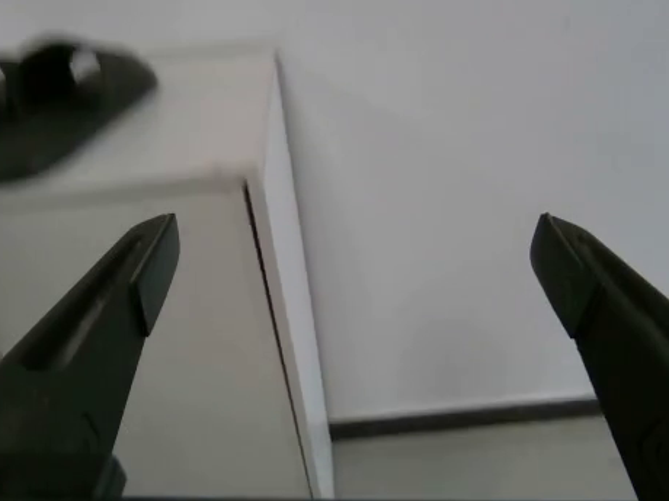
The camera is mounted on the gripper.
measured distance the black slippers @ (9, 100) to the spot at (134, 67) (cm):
9.6
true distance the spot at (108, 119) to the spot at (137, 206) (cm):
8.8
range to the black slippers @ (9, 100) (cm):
34.3
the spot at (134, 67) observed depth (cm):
38.8
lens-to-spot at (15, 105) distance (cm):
34.0
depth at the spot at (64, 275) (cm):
32.2
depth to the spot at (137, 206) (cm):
29.2
